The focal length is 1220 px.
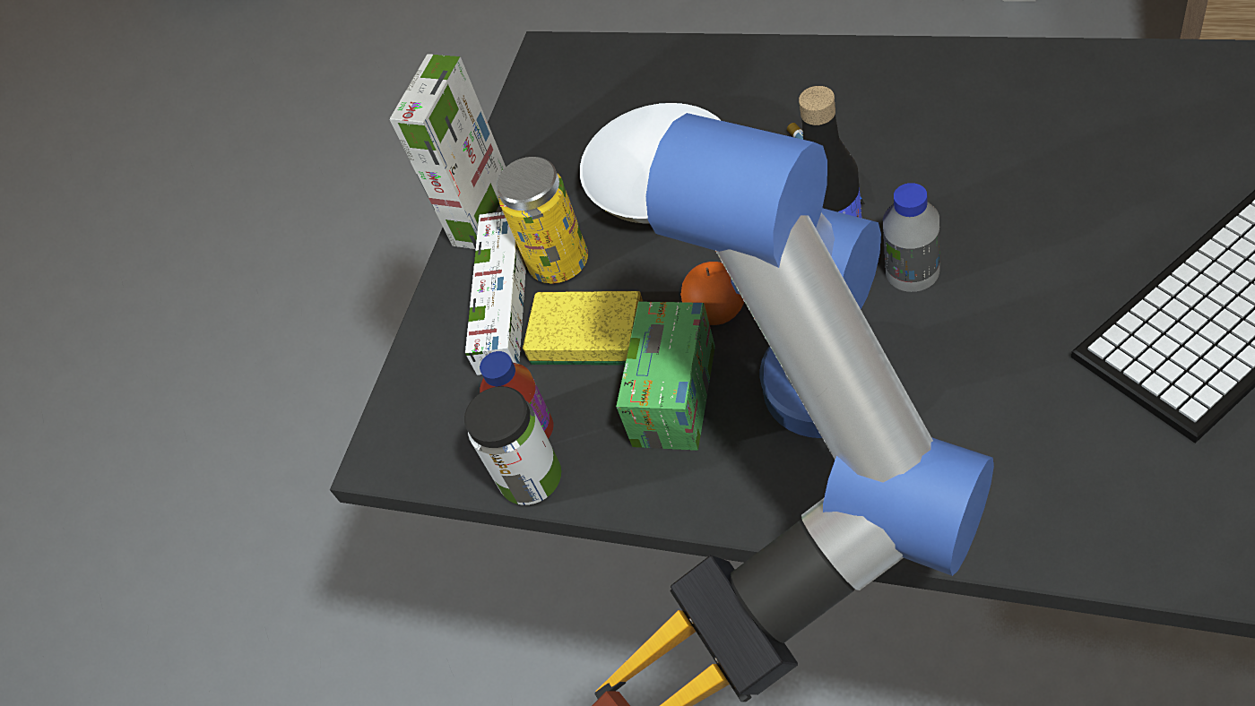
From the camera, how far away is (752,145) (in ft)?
2.602

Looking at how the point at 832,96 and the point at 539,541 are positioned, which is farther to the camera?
the point at 539,541

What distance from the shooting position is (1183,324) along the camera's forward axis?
3.589 ft

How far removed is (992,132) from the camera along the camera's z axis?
4.229ft

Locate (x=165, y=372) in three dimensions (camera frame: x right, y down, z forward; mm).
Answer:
(-999, 42, 2641)

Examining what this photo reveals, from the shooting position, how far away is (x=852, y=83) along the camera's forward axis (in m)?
1.373

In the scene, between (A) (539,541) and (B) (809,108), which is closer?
(B) (809,108)

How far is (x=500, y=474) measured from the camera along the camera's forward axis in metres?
1.094

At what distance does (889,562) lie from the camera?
85.7 cm

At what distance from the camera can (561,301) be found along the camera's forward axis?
124.0 cm

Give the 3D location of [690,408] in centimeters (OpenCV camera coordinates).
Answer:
(5.7, 5.0, 110.2)

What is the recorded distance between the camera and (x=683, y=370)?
3.624 ft

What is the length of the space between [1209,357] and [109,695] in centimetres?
194.4

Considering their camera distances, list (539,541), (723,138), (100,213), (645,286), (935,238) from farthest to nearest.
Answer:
(100,213), (539,541), (645,286), (935,238), (723,138)

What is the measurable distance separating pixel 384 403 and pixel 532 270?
0.206 metres

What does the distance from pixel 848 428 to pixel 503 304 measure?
501mm

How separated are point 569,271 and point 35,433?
1.822 meters
